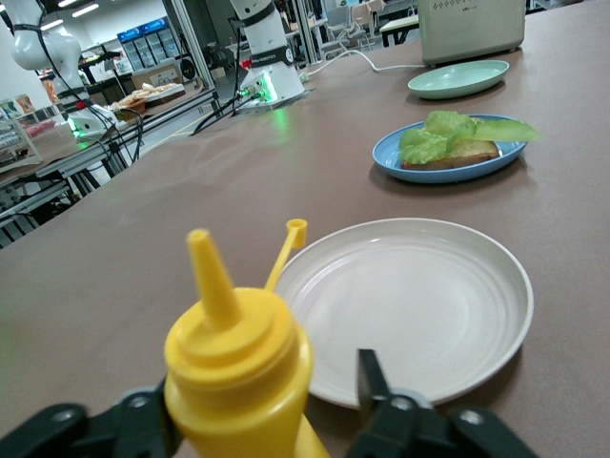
State the lateral offset of the blue plate at [386, 157] with respect to the gripper tips. Report lengths in metres.
Answer: Right: 0.127 m.
How far should I advance the hand so its fingertips are level with the blue plate at [386, 157], in metres?
Answer: 0.376 m.
how far to strafe and how far to raise or lower to aim at the mustard bottle
Report lengths in metres.
Answer: Left: 0.008 m; up: 0.033 m.
